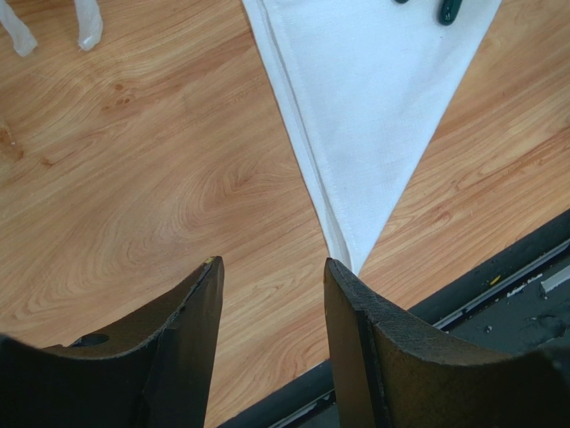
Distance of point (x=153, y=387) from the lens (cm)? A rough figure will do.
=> 6
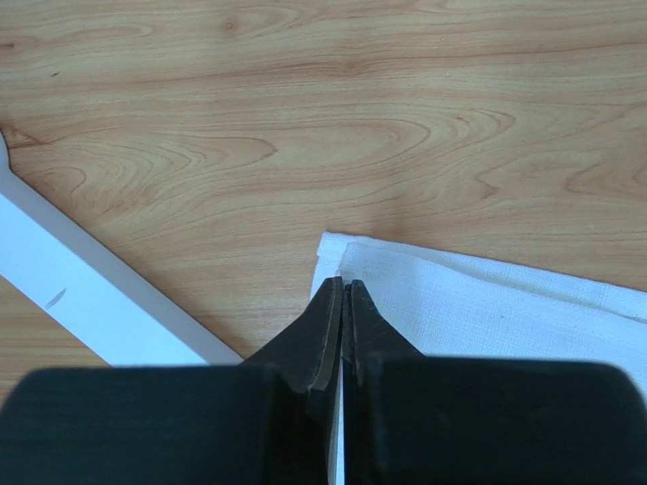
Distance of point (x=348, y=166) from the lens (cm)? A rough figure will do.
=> 18
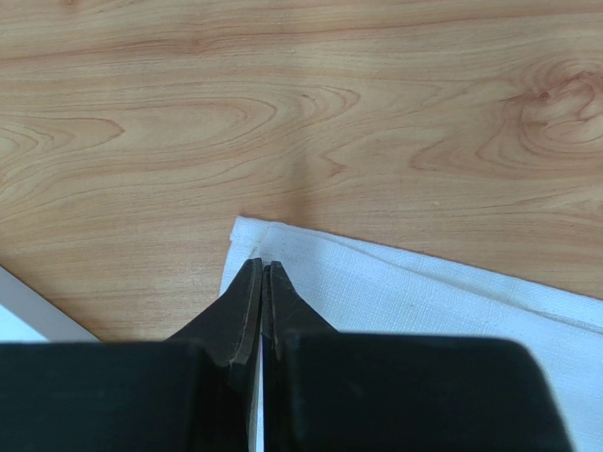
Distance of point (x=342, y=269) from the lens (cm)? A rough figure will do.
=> 16
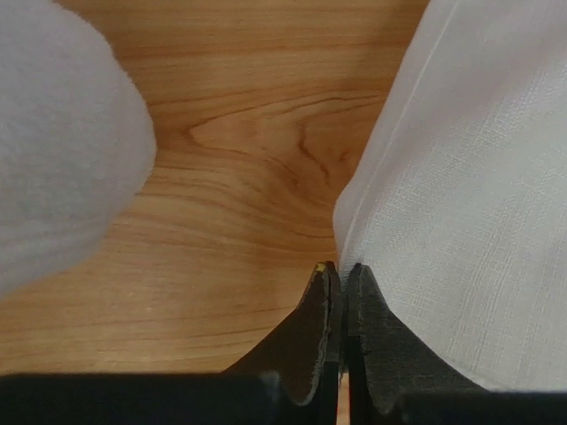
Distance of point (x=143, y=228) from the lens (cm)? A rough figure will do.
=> 20
